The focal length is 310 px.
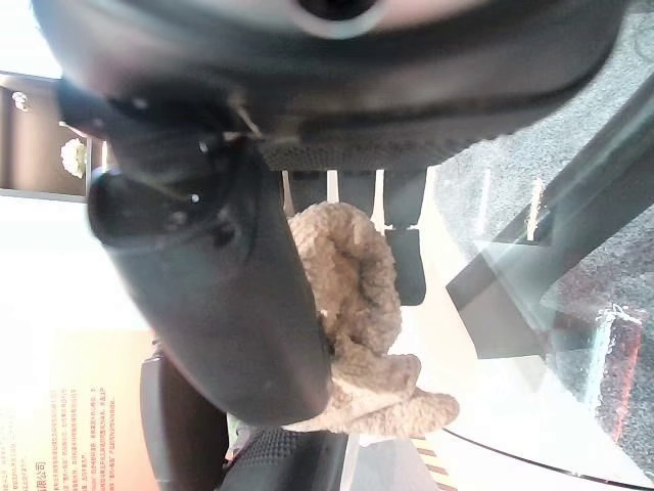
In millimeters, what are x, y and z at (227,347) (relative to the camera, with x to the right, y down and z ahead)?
(-22, 21, 68)

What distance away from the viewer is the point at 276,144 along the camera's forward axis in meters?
0.06

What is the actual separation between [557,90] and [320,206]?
0.186ft

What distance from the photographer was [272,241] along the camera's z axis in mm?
60

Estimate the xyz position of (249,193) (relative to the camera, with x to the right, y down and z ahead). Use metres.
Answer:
(-0.014, -0.011, 0.055)

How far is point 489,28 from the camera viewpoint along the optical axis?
4.1cm

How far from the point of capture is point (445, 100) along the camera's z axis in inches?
1.98

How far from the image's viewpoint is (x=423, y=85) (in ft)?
0.16

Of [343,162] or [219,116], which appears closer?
[219,116]

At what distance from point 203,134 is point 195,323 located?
37 millimetres

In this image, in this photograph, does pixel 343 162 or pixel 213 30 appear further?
pixel 343 162

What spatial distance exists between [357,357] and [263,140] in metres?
0.06

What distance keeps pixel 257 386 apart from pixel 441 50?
77 millimetres

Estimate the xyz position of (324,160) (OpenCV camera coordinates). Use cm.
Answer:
(-0.1, -2.3, 7.4)

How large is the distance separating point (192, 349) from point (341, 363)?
0.122 feet

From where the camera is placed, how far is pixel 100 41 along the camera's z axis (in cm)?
4.0

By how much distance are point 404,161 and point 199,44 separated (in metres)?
0.05

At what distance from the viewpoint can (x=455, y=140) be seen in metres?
0.06

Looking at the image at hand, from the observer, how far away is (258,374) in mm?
74

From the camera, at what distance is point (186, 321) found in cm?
6.2

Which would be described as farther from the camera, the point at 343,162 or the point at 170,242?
the point at 343,162
